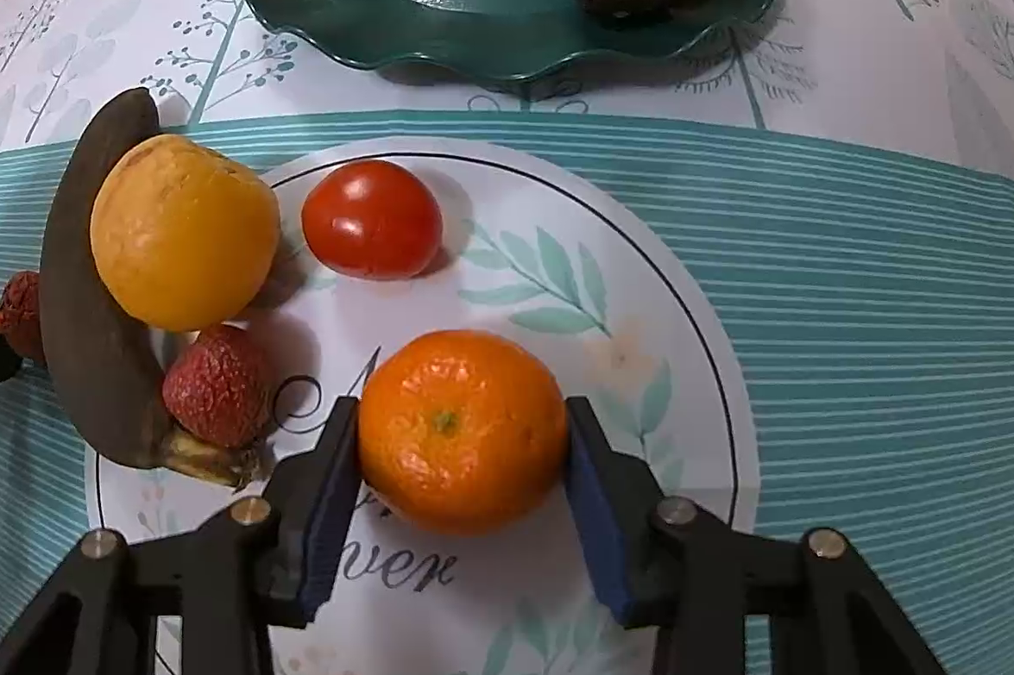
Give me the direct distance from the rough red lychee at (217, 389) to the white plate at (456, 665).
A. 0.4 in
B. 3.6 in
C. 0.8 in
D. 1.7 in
B. 3.6 in

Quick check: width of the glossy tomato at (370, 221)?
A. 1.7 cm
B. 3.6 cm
B. 3.6 cm

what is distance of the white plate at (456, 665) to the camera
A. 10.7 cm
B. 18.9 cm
A. 10.7 cm

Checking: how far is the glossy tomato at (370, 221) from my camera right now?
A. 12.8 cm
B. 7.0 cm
A. 12.8 cm

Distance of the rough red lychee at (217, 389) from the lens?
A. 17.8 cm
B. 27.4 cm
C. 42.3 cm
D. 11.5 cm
D. 11.5 cm

